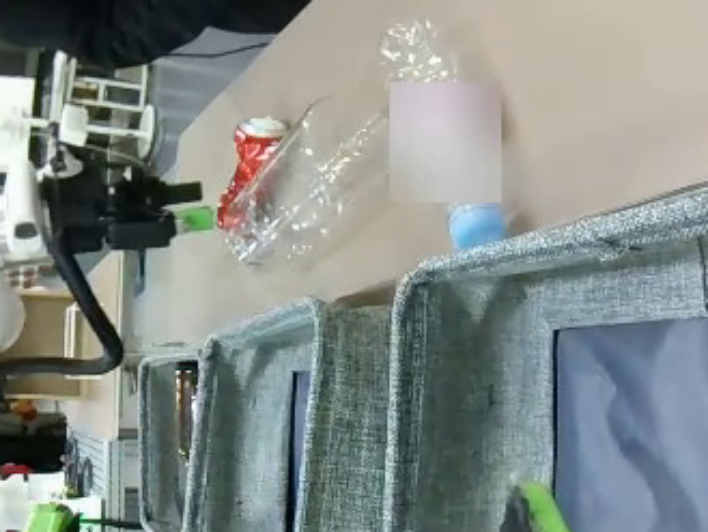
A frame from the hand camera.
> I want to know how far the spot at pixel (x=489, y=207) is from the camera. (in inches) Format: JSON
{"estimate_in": 17.6}
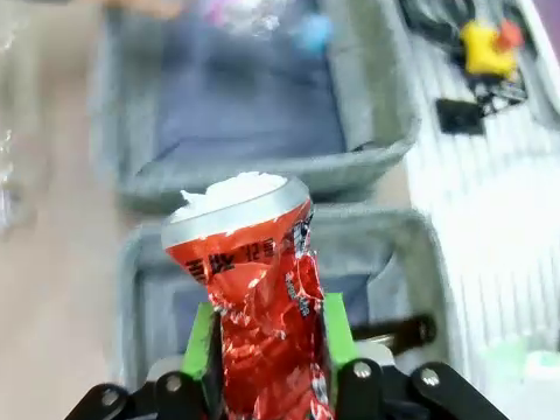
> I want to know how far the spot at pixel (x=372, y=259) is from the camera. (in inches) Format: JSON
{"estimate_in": 13.6}
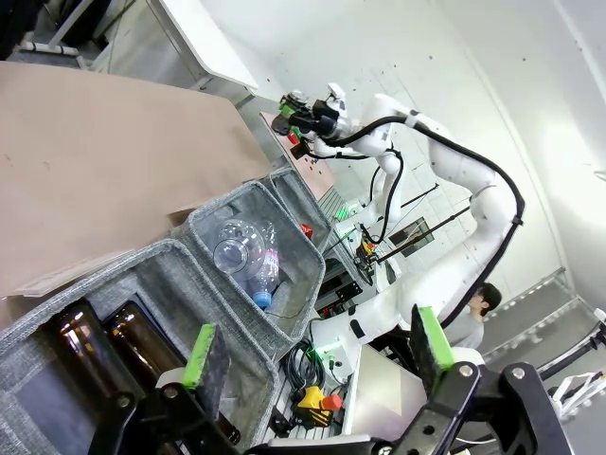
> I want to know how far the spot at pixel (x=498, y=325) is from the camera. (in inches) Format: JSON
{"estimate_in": 128.0}
